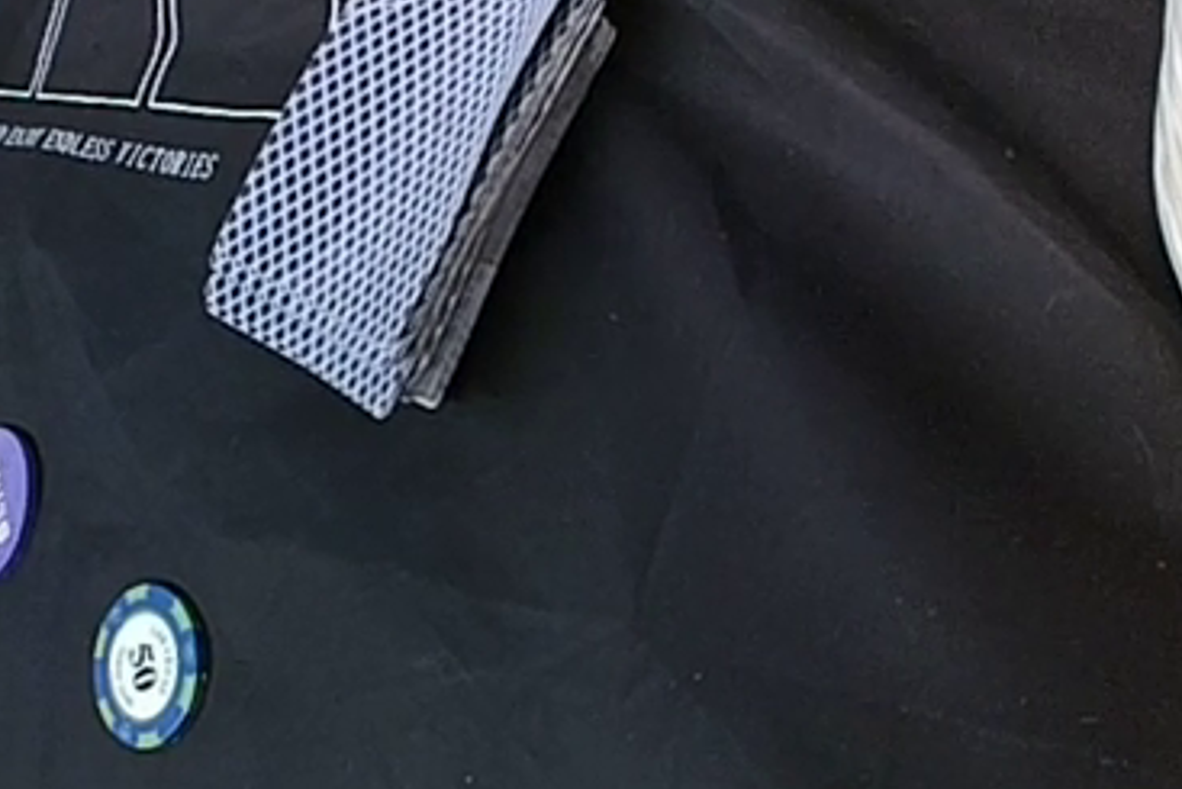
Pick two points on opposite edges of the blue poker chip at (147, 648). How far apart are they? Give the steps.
Physical size ≈ 4.0 cm
Endpoints: (142, 584), (157, 747)
Apparent size = √((157 - 142)² + (747 - 584)²) = 164 px
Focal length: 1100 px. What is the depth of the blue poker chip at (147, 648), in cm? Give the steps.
Depth = focal length · physical size / apparent size = 1100 · 4.0 / 164 = 26.8 cm
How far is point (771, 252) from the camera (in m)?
0.17
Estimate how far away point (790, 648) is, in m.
0.17
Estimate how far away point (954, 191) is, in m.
0.16
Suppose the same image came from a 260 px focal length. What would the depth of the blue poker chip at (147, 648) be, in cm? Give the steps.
Depth = focal length · physical size / apparent size = 260 · 4.0 / 164 = 6.3 cm
